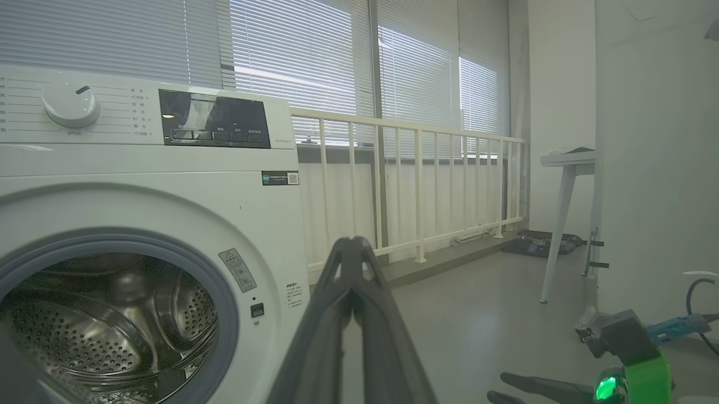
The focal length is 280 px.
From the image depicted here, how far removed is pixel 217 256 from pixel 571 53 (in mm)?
2662

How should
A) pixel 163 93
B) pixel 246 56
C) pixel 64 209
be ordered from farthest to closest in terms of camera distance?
1. pixel 246 56
2. pixel 163 93
3. pixel 64 209

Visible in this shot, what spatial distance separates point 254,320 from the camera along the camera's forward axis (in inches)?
18.35

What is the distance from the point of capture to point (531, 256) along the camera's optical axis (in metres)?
1.999

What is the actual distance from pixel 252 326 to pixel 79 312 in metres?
0.358

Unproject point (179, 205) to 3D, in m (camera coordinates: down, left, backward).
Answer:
(0.013, 0.254, -0.393)

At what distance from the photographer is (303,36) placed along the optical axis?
134.2 centimetres

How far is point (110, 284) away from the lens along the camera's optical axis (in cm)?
54.8

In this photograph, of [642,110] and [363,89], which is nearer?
[642,110]

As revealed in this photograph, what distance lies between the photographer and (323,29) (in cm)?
139.9

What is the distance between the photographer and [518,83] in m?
2.302

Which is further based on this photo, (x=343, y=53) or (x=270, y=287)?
(x=343, y=53)

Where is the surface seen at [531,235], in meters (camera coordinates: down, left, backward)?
(0.303, -1.297, -2.082)

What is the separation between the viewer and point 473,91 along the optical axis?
205.8 cm

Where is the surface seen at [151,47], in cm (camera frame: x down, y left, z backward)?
(-55.8, 77.4, -101.5)

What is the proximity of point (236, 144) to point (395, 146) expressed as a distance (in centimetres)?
118.1

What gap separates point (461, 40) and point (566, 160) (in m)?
1.304

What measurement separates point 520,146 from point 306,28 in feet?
5.981

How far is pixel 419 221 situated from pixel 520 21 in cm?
197.2

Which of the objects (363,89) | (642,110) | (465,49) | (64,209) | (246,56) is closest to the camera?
(64,209)

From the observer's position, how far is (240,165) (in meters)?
0.441

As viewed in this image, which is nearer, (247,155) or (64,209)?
(64,209)

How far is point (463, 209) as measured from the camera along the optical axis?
1.865 metres
